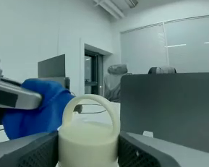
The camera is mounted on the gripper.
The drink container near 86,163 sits 76 mm from the camera.
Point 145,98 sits 371 mm from the camera.
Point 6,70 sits 1029 mm from the camera.
